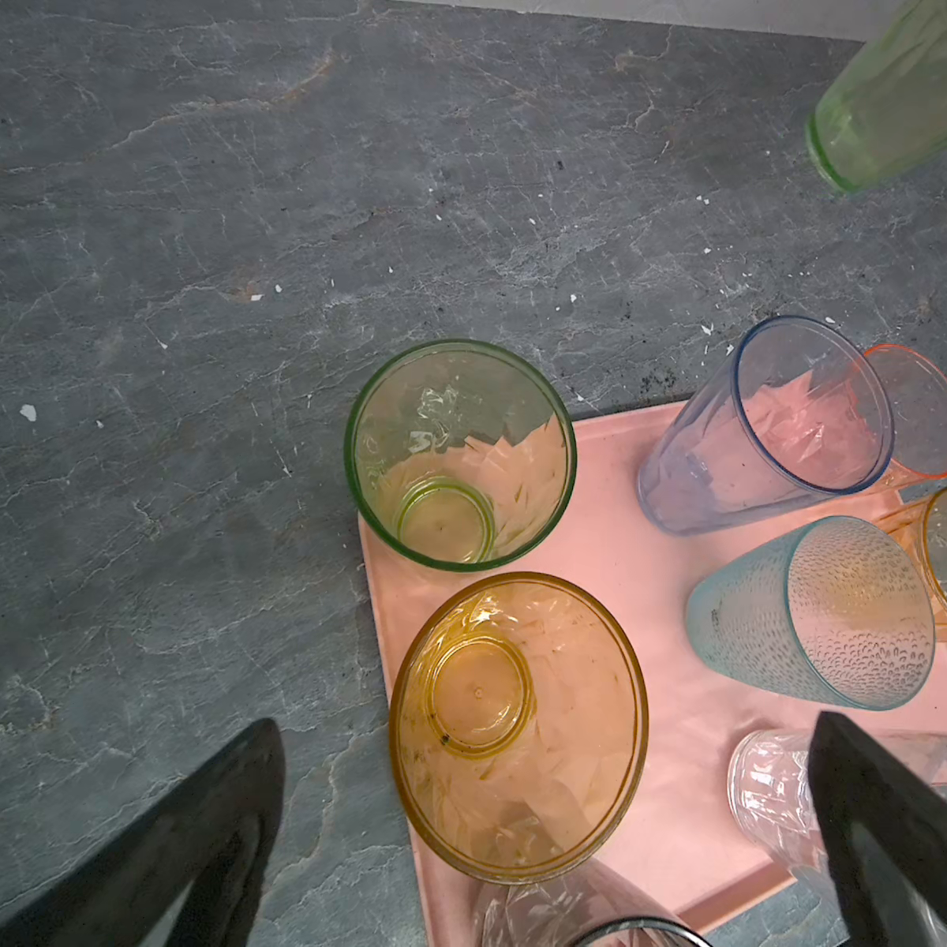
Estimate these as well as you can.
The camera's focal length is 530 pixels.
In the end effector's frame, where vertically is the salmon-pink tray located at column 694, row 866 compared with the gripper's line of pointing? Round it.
down 9 in

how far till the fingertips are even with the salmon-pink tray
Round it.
4 in

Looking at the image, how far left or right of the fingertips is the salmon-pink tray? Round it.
right 3 in

